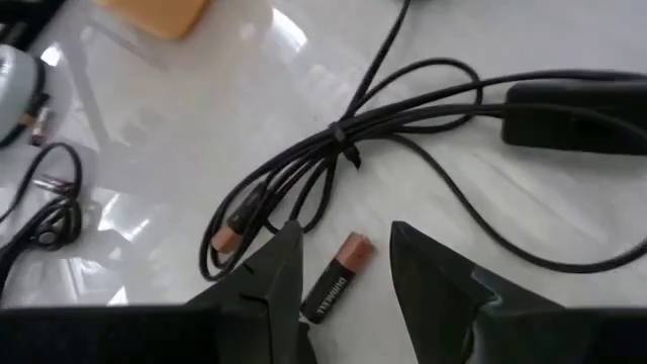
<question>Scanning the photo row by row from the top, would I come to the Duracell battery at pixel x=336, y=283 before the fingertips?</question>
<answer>no</answer>
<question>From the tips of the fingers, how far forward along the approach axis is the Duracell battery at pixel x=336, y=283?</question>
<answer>4.4 cm</answer>
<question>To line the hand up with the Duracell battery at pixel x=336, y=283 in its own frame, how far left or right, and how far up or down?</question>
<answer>left by 0.4 cm, then down by 5.2 cm</answer>
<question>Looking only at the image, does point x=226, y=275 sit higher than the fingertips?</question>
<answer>no</answer>
